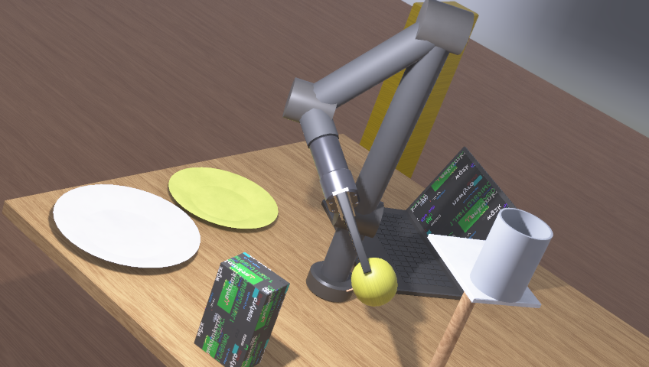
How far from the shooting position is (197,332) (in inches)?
60.61

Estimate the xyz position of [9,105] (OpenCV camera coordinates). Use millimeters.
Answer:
(-1138, -283, 3532)

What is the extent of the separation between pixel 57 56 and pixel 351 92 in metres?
2.764

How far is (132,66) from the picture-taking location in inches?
165.13

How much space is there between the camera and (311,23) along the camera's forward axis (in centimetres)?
554.5

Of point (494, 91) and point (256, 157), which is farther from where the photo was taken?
point (494, 91)

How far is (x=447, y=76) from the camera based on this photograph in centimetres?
298.1

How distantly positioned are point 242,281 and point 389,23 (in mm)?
4766

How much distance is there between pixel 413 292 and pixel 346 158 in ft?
1.809

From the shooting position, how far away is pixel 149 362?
255.5cm

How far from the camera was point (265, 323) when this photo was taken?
4.914 ft

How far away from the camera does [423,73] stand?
1.529 meters

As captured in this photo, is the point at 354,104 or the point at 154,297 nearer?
the point at 154,297

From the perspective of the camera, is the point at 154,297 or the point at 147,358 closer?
the point at 154,297

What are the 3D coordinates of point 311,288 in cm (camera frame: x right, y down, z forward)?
(-2.3, 19.2, 178.6)

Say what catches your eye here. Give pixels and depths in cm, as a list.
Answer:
- mug (510, 254): 130.7 cm

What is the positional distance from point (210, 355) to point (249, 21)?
12.693 feet

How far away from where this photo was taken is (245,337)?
1.487m
